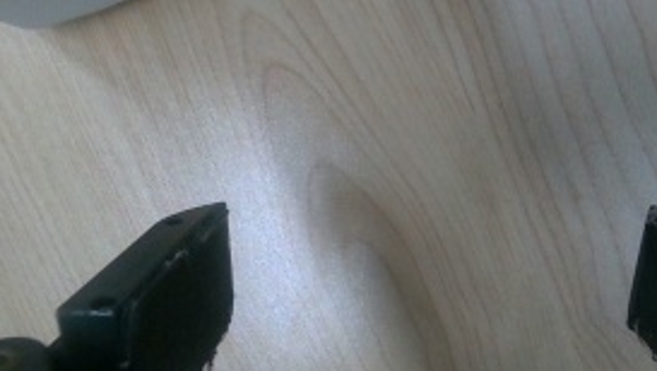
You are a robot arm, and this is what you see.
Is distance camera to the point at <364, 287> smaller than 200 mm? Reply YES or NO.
YES
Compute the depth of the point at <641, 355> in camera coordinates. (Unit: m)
0.133
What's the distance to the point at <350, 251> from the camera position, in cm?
14.3
